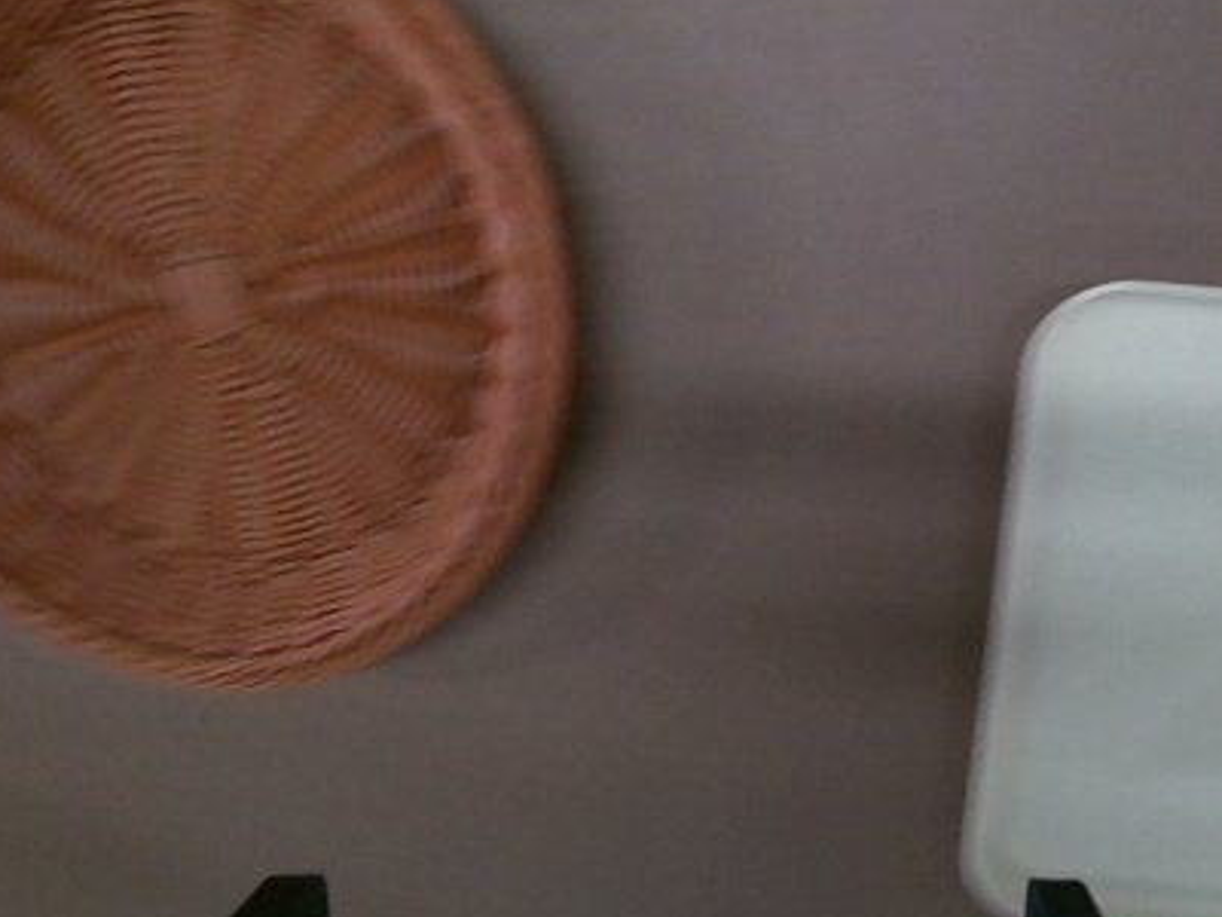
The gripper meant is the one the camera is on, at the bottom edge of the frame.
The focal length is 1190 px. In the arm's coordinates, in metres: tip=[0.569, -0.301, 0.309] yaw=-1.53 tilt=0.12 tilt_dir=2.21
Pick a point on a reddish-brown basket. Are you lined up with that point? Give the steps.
Reddish-brown basket: at (172, 273)
Going straight down, the gripper lands at: (815, 465)
Error right in the picture ≈ -0.246 m
Error up in the picture ≈ 0.076 m
Picture right, in the arm's axes = (cos(yaw), sin(yaw)) = (cos(-1.53), sin(-1.53)) = (0.041, -0.999)
Picture up, in the arm's axes = (-sin(yaw), cos(yaw)) = (0.999, 0.041)
Move = error right × picture right + error up × picture up = -0.246 × (0.041, -0.999) + 0.076 × (0.999, 0.041) = (0.066, 0.249) m
Target = tip + move = (0.569, -0.301) + (0.066, 0.249) = (0.635, -0.052) m
Length of the move = √(0.066² + 0.249²) = 0.258 m
Lined up (within 0.02 m)? 0.258 ≥ 0.02, so no
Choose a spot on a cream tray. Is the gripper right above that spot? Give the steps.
Cream tray: at (1165, 622)
Going straight down, the gripper lands at: (815, 465)
Error right in the picture ≈ 0.138 m
Error up in the picture ≈ -0.062 m
Picture right, in the arm's axes = (cos(yaw), sin(yaw)) = (cos(-1.53), sin(-1.53)) = (0.041, -0.999)
Picture up, in the arm's axes = (-sin(yaw), cos(yaw)) = (0.999, 0.041)
Move = error right × picture right + error up × picture up = 0.138 × (0.041, -0.999) + (-0.062) × (0.999, 0.041) = (-0.056, -0.140) m
Target = tip + move = (0.569, -0.301) + (-0.056, -0.140) = (0.513, -0.441) m
Length of the move = √((-0.056)² + (-0.140)²) = 0.151 m
Lined up (within 0.02 m)? 0.151 ≥ 0.02, so no
